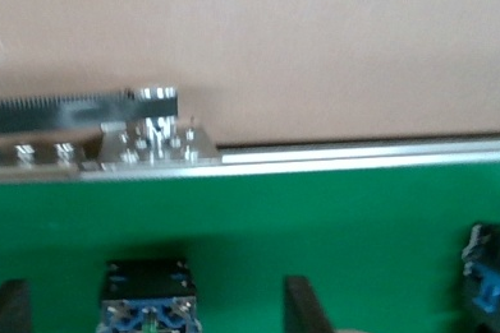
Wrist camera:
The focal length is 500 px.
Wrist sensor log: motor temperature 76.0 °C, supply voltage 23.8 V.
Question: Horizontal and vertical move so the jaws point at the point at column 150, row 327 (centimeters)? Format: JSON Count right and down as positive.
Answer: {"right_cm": -0.4, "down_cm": 1.7}

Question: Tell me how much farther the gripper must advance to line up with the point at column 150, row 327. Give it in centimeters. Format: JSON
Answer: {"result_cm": 1.1}

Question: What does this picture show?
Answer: A blurry view of a green surface with a metal rail along its edge, a black toothed belt on a shiny metal bracket, and dark and blue objects near the bottom and right.

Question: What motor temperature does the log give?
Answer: 76.0 °C

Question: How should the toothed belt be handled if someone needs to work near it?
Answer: Keep fingers clear and don't yank it

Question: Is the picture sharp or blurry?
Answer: Blurry

